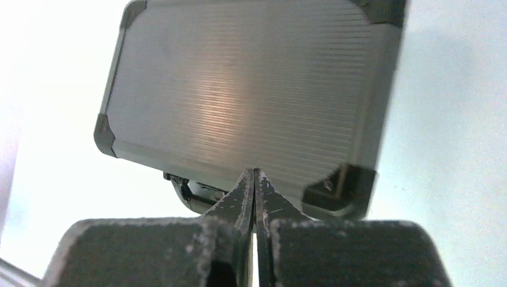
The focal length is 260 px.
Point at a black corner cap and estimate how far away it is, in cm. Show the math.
Location: (103, 134)
Edge pixels: (102, 114), (105, 153)
Size in pixels = √((105 − 102)² + (153 − 114)²) = 39 px
True size ≈ 4.9 cm
Distance from the camera = focal length × true size ÷ size in pixels = 260 × 4.9 ÷ 39 = 32.7 cm
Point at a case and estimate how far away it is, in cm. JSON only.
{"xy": [249, 86], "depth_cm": 23.7}
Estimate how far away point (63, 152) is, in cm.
51.2
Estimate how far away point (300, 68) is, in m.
0.218
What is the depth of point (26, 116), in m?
0.588
